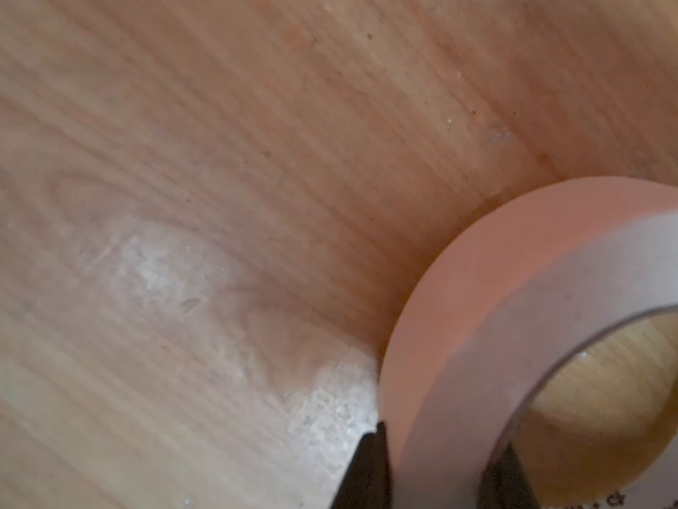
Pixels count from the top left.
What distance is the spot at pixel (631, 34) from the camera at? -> 100 mm.
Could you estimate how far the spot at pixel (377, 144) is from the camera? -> 108 mm.
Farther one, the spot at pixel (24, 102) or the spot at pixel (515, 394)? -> The spot at pixel (24, 102).
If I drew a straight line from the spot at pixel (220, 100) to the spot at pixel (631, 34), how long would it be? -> 109 mm.
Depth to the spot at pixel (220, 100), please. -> 106 mm.
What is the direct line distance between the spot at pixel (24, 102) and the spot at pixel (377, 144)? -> 77 mm.
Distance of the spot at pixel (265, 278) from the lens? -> 117 mm.
